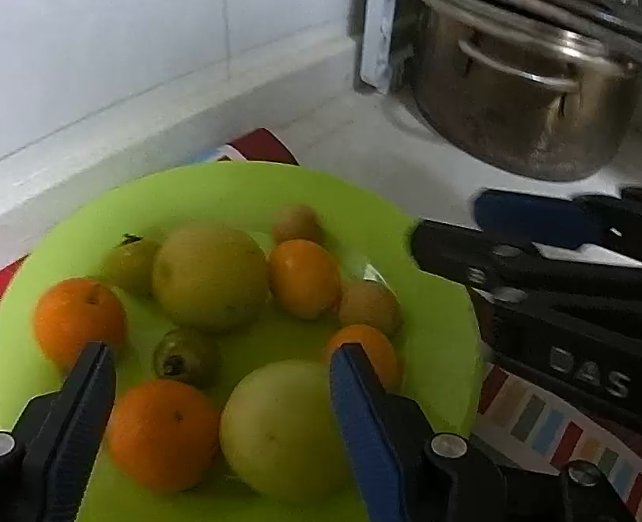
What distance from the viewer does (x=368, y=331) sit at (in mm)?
193

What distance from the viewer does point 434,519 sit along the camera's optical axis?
70 millimetres

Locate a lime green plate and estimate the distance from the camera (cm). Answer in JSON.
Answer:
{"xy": [434, 325], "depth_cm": 21.9}

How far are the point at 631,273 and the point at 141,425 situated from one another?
153mm

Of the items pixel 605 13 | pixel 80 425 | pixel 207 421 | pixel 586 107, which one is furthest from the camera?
pixel 586 107

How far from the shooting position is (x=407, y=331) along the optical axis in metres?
0.220

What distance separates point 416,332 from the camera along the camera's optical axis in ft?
0.716

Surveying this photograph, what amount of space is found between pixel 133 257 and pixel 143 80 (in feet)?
0.365

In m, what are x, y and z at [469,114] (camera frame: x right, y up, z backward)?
(0.108, 0.100, -0.322)

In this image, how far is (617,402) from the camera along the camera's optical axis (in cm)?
8.6

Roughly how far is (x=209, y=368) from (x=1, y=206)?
136 mm

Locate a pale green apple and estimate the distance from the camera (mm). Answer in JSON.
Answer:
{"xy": [281, 432], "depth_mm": 145}

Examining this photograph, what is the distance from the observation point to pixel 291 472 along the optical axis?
0.143 metres

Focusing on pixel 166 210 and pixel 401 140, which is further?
pixel 401 140

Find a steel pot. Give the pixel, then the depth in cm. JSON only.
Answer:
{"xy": [517, 96], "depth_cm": 29.0}

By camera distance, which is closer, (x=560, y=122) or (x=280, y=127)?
(x=560, y=122)

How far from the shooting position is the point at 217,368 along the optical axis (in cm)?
19.1

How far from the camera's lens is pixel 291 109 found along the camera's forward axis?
346mm

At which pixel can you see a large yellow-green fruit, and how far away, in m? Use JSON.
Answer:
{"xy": [210, 275], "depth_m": 0.189}

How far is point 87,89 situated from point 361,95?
0.775 feet

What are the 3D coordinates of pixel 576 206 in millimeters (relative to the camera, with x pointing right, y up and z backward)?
(98, 18, -165)
